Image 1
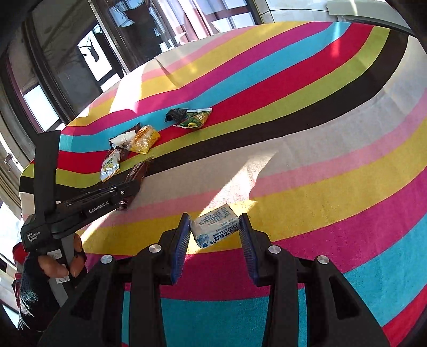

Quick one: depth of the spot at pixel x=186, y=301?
102mm.
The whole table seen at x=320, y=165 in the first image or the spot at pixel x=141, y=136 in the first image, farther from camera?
The spot at pixel x=141, y=136 in the first image.
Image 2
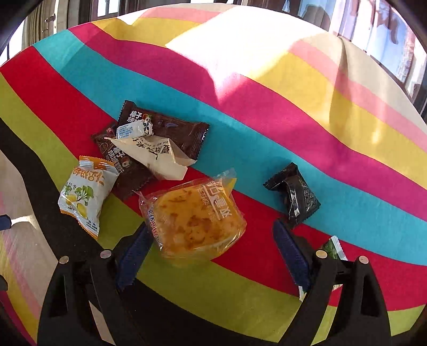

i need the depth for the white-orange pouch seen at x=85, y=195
97mm.
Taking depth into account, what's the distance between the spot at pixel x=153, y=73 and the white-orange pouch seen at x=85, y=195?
146mm.
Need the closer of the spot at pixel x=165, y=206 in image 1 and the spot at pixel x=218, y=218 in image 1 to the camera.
The spot at pixel x=218, y=218 in image 1.
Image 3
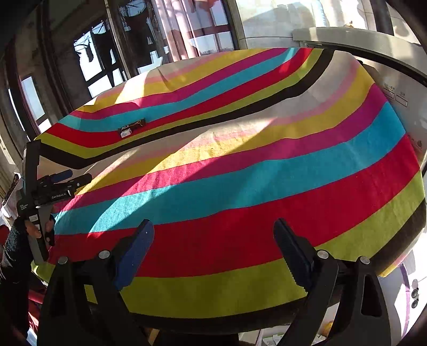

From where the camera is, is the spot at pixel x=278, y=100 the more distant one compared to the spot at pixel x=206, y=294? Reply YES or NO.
YES.
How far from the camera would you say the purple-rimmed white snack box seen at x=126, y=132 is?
445mm.
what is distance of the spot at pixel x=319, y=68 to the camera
265mm.
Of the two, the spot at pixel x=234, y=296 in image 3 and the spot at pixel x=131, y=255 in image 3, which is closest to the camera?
The spot at pixel x=131, y=255 in image 3.
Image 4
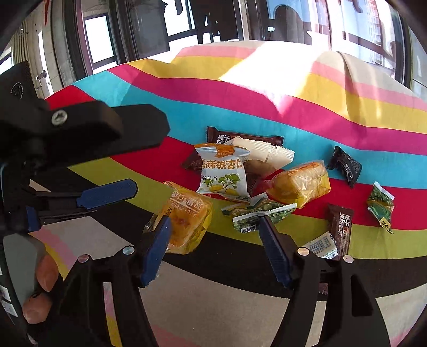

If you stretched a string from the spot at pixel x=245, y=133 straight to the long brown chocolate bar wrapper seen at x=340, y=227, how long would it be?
159mm.
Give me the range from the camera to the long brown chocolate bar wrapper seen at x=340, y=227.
113mm.
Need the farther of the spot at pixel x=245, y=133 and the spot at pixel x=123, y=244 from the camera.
The spot at pixel x=245, y=133.
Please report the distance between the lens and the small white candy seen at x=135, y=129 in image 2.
128mm.
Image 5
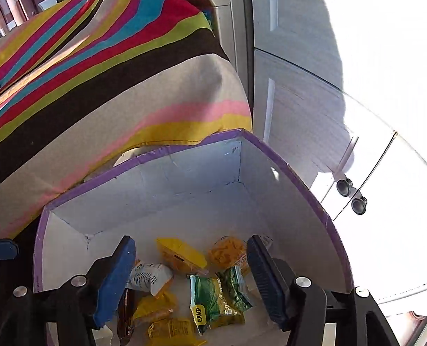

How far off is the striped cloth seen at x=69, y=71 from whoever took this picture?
211mm.
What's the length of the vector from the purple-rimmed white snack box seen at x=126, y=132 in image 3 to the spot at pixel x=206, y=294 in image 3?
487mm.
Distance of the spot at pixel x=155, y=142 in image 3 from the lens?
350mm.
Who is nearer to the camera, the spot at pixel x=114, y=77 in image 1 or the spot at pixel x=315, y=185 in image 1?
The spot at pixel x=315, y=185 in image 1.
